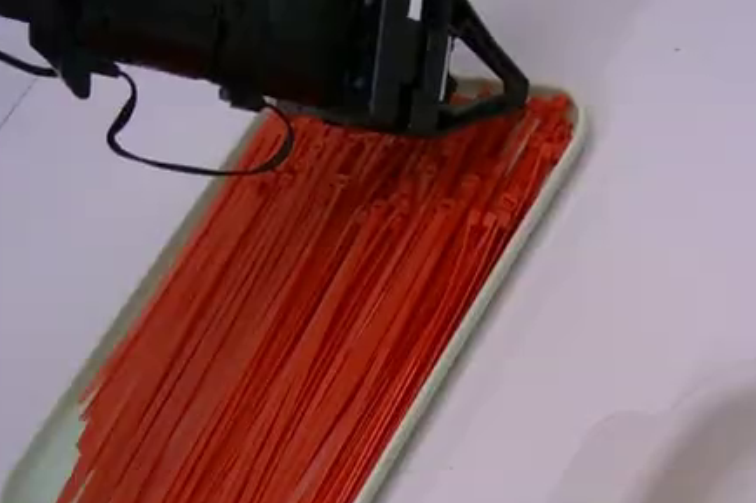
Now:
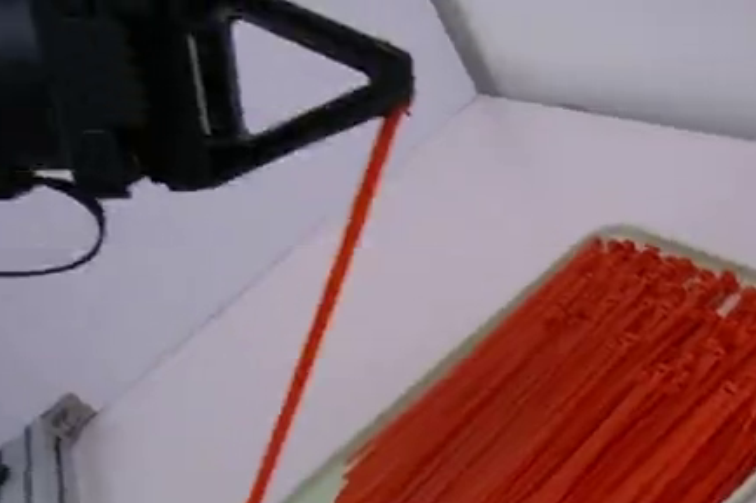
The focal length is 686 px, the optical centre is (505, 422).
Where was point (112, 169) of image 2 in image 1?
moved
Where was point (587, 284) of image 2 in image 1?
[291, 136]
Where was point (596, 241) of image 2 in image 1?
hidden
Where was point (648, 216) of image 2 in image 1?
hidden
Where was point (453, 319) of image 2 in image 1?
[161, 214]
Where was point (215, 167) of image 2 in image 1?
moved
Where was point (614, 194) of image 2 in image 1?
hidden
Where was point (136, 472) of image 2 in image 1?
out of view
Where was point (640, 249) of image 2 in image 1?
hidden
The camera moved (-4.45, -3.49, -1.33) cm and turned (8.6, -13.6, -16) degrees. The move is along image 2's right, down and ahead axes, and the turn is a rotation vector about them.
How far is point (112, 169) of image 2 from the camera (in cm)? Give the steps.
Match in image 1: it moved, so can't triangulate
Estimated depth ≈ 18.6 cm
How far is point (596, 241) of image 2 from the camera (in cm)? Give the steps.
Match in image 1: hidden, so can't triangulate
Estimated depth ≈ 54.7 cm
